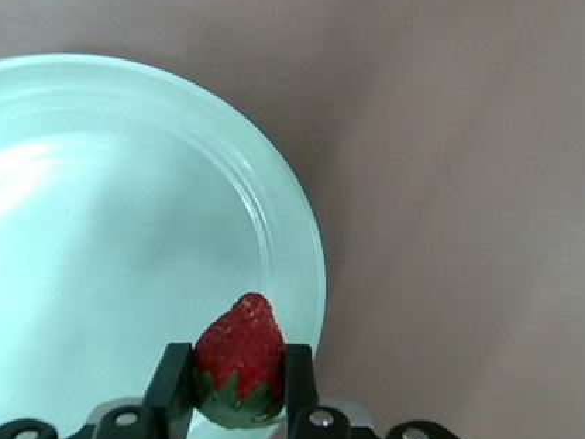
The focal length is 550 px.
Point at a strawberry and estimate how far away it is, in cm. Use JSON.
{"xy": [240, 362], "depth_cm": 14.7}
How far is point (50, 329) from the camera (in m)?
0.227
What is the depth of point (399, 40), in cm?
24.9
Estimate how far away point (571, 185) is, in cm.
28.8
